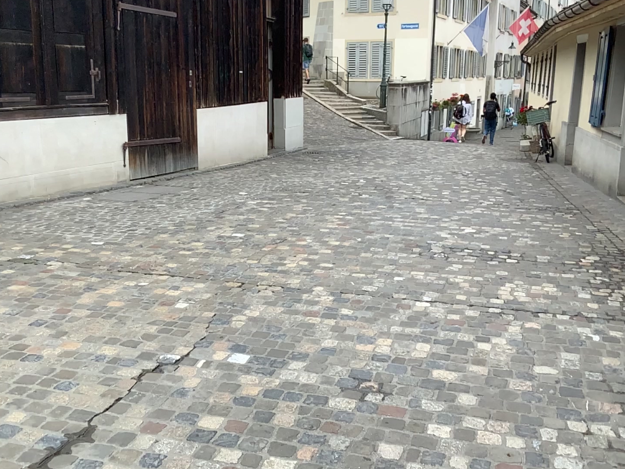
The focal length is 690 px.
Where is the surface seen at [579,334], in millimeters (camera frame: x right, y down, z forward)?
(1397, 524, 3618)

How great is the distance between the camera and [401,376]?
10.2 ft

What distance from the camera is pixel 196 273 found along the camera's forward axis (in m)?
4.70

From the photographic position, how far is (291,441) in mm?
2577

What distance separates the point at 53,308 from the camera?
398 centimetres

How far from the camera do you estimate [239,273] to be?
4.69 m

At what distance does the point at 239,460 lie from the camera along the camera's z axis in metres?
2.45

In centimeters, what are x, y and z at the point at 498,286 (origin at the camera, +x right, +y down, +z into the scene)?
(120, 33, 447)

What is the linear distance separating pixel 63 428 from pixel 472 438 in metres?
1.57

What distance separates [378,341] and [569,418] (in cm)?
106

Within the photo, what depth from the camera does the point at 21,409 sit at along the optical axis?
280 cm

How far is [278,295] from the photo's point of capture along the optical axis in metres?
4.21

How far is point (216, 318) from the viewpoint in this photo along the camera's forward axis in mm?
3833

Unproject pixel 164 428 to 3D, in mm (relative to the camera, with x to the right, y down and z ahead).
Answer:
(-575, 754, 2665)
